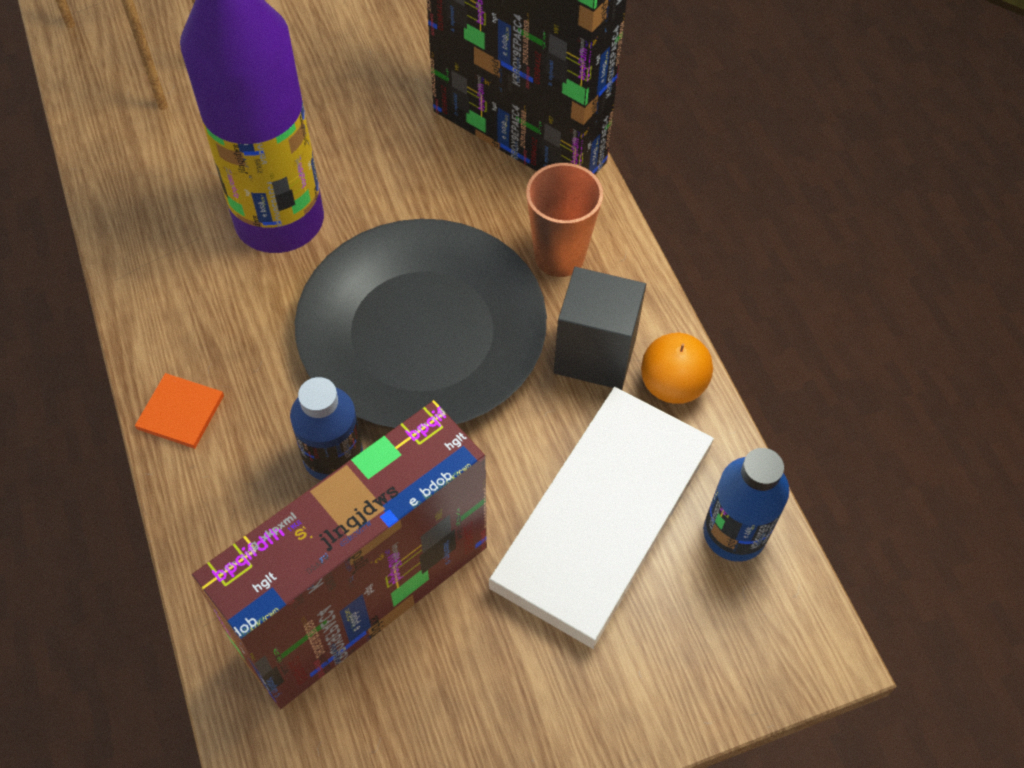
Please compute the straight-line distance between the bottle at column 325, row 427 and the box at column 601, row 517.
Answer:
23.8 centimetres.
Using depth, how far is the tile at column 179, row 410 from the plate at column 421, row 320?
Answer:
23.1 centimetres.
I need to know: is the bottle at column 325, row 427 over 200 centimetres from the camera?
Answer:
No.
At what distance from the camera does the tile at column 179, row 410 appear?
Answer:
106.1 centimetres.
